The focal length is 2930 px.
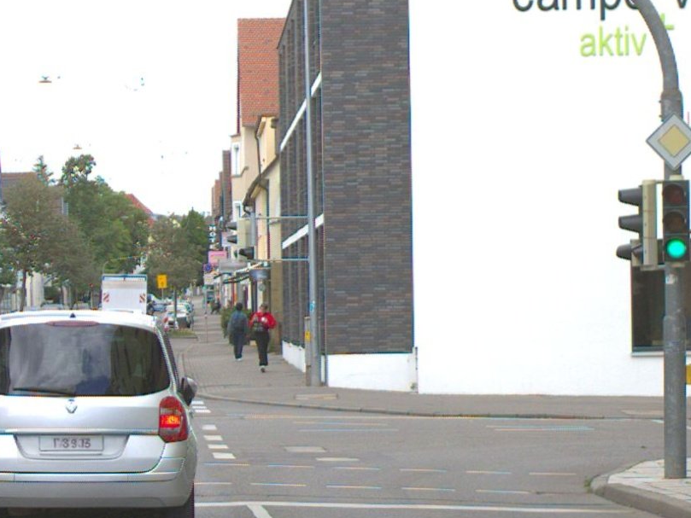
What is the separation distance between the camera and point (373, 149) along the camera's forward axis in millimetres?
58855

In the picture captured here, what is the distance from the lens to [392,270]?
193 feet

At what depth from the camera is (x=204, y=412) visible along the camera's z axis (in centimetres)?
1886

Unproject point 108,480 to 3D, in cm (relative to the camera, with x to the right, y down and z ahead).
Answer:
(-150, 139, 1848)

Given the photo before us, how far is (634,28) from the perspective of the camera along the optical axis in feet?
193

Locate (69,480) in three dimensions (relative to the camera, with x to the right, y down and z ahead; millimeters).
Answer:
(-1744, 1390, 18459)

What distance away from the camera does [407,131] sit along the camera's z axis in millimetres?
58973

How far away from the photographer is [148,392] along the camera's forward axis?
1867 cm

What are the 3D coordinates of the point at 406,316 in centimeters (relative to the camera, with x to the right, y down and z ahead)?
(122, 115, 5884)

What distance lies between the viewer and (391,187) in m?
58.9

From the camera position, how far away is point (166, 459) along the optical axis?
1859 cm

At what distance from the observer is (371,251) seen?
58840mm
